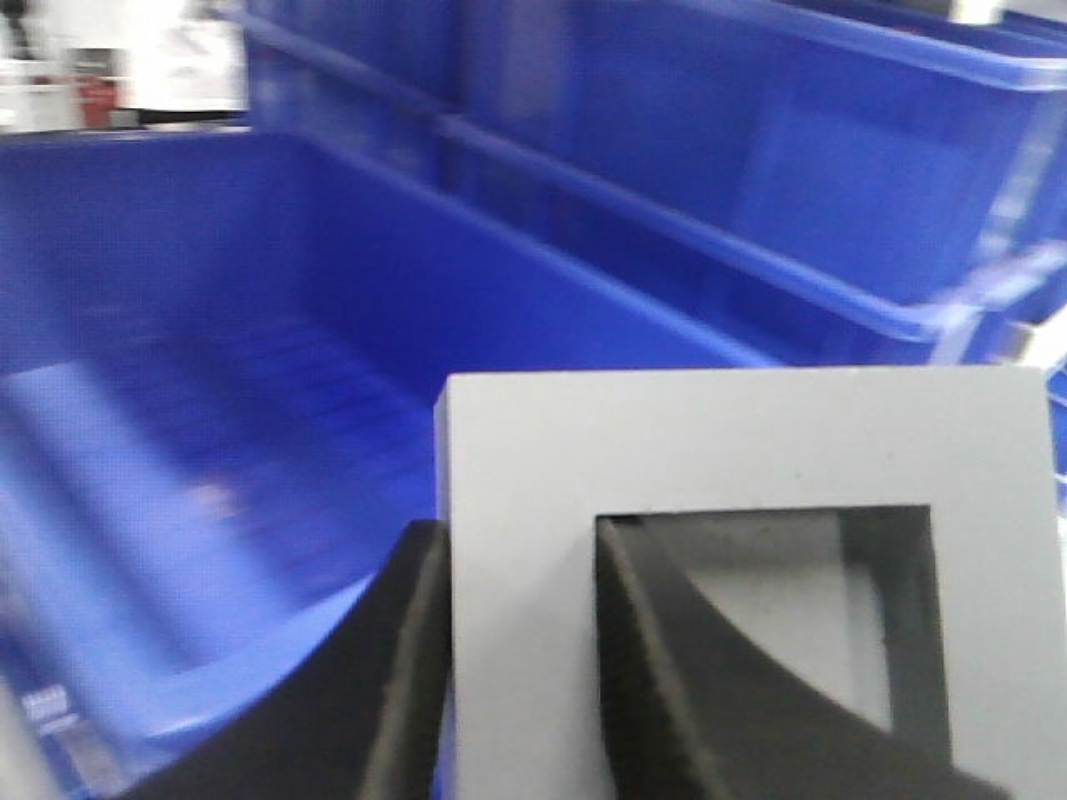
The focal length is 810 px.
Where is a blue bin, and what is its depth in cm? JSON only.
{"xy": [869, 150], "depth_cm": 52.0}
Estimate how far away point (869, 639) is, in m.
0.12
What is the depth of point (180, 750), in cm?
20.4
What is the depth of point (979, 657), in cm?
11.6
